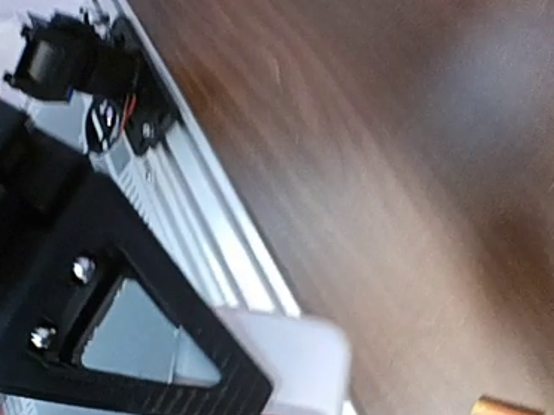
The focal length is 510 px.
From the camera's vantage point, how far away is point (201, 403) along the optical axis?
0.13m

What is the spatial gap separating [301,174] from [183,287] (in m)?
0.27

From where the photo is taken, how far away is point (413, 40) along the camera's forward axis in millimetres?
343

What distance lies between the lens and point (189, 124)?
47.8 cm

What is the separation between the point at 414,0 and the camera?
13.57 inches

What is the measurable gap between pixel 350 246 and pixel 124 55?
324 millimetres

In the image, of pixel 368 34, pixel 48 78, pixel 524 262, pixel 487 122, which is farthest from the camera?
pixel 48 78

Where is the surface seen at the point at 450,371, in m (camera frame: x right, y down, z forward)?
(0.112, 0.103, 0.299)

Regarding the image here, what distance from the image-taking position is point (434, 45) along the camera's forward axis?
333 mm

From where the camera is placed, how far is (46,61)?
421mm

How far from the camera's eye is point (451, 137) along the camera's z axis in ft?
1.05

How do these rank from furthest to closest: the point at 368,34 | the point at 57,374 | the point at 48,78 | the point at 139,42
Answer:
the point at 139,42
the point at 48,78
the point at 368,34
the point at 57,374

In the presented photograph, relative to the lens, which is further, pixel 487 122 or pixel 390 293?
pixel 390 293

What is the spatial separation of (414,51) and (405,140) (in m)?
0.07

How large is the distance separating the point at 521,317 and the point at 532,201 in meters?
0.07

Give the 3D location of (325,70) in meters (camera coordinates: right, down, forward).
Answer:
(0.039, -0.108, 0.388)

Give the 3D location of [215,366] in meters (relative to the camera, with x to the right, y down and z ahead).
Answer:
(-0.016, 0.043, 0.132)

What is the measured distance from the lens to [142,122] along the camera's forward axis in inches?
20.18

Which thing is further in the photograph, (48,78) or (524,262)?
(48,78)

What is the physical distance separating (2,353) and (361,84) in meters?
0.32

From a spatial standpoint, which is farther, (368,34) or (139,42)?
(139,42)

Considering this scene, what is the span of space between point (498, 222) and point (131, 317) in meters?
0.36

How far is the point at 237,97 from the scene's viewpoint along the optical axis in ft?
1.45
